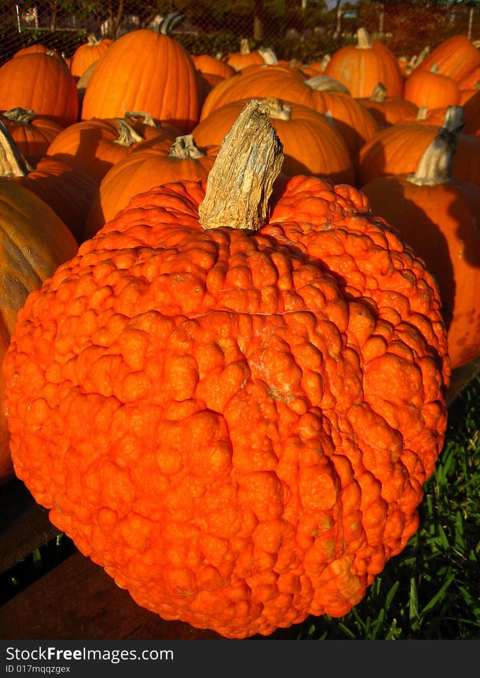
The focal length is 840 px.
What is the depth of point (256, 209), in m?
0.816
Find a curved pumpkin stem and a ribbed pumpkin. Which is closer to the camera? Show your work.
Curved pumpkin stem: pixel (243, 172), depth ≈ 80.5 cm
Ribbed pumpkin: pixel (299, 94), depth ≈ 135.9 cm
Comparison: 80.5 < 135.9
Closer to the camera: curved pumpkin stem
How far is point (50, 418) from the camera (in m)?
0.753
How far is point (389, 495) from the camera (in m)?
0.746
